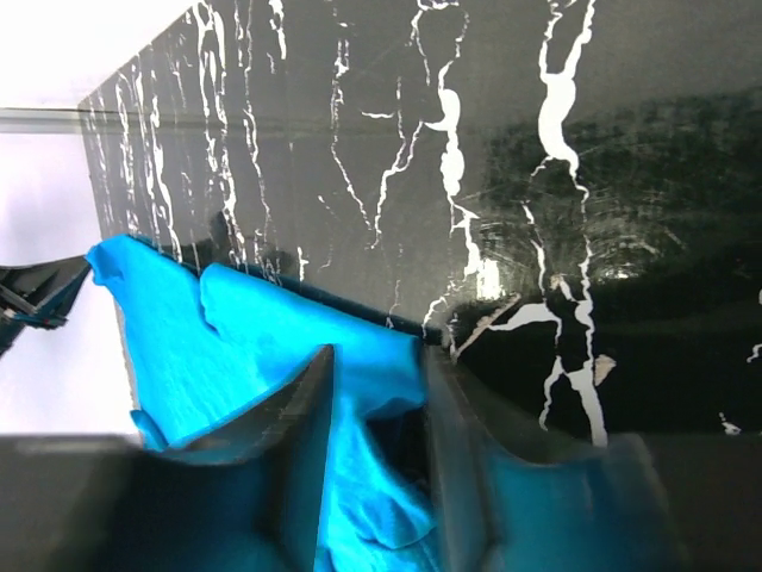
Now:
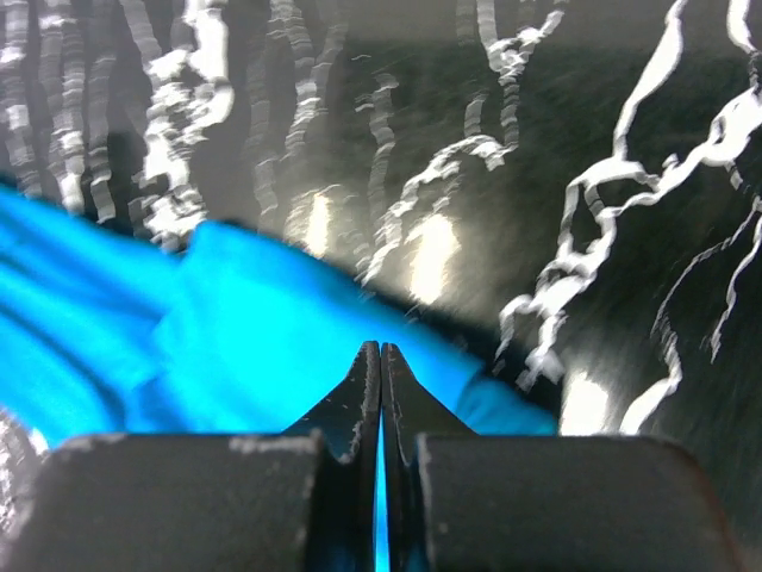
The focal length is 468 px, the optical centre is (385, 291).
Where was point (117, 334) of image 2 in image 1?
hidden
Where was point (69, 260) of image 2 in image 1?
hidden
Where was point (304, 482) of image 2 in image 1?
on the gripper
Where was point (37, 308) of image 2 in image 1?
hidden
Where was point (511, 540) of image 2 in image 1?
on the gripper
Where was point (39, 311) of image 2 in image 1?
hidden
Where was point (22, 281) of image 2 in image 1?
hidden
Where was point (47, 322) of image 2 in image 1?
hidden
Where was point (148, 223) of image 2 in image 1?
hidden
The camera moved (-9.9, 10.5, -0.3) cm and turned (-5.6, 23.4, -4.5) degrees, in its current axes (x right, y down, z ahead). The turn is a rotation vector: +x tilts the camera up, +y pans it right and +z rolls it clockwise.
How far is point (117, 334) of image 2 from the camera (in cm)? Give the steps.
Match in image 1: hidden, so can't triangulate
Depth by eye ~ 27.8 cm
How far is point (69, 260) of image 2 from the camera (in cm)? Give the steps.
Match in image 1: hidden, so can't triangulate
Depth by eye ~ 30.8 cm
